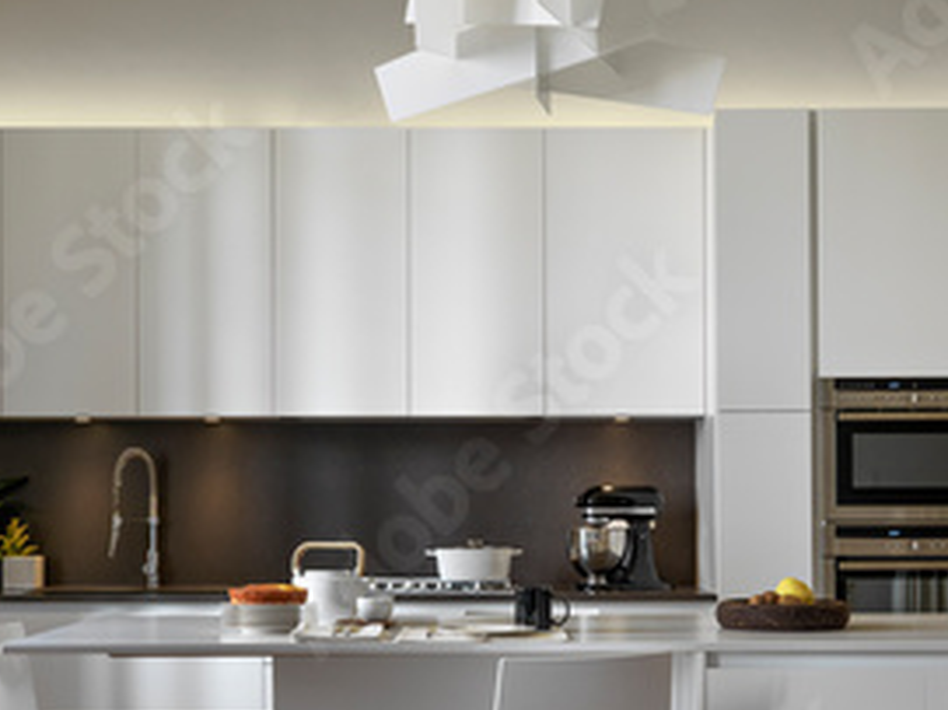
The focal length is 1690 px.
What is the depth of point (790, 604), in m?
3.386
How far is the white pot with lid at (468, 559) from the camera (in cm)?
514.1
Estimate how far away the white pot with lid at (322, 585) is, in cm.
350.2
